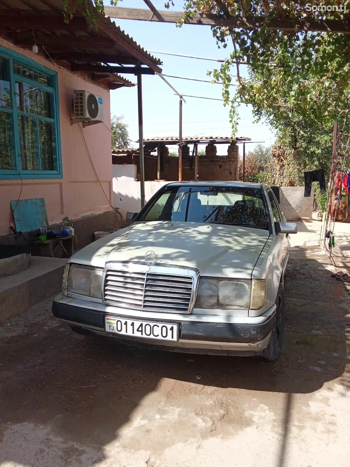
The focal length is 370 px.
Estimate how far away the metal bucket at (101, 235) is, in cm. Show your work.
Edges: (94, 238), (109, 232)
Physical size ~ 39.3 cm
Size in pixels = sqrt((109 - 94)**2 + (238 - 232)**2) = 16 px
Depth = focal length * physical size / size in pixels = 370 * 39.3 / 16 = 908.8 cm
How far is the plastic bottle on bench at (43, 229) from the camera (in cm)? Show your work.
Edges: (44, 219), (41, 240)
Physical size ~ 39.4 cm
Size in pixels = sqrt((44 - 41)**2 + (240 - 219)**2) = 21 px
Depth = focal length * physical size / size in pixels = 370 * 39.4 / 21 = 694.2 cm
